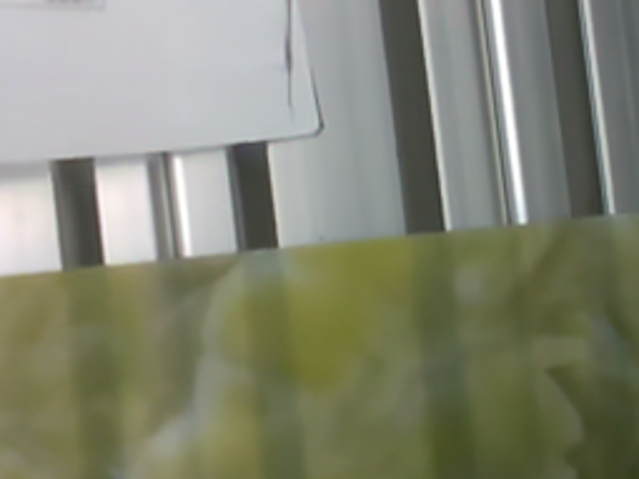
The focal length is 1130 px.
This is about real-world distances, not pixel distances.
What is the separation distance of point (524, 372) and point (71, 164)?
0.117 metres

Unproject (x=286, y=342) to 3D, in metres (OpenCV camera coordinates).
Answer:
(-0.008, 0.024, 0.269)

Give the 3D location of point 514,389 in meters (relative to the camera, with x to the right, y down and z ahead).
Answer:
(0.046, 0.036, 0.264)

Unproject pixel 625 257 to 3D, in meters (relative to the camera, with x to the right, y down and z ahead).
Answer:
(0.073, 0.004, 0.265)

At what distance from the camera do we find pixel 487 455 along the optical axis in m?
0.264

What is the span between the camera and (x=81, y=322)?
0.273 metres

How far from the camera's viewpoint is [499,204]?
269mm

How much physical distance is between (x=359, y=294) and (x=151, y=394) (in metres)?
0.053

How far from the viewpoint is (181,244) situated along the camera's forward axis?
10.79 inches

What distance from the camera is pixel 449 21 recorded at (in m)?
0.273

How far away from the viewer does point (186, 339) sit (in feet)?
0.887

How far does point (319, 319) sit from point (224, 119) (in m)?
0.052

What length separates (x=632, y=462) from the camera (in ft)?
0.856

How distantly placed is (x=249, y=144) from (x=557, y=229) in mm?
76

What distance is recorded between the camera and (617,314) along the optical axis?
0.865ft

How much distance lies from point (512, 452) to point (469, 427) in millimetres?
12

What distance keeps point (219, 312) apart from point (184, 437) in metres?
0.030

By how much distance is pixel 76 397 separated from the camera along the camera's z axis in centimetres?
27.1
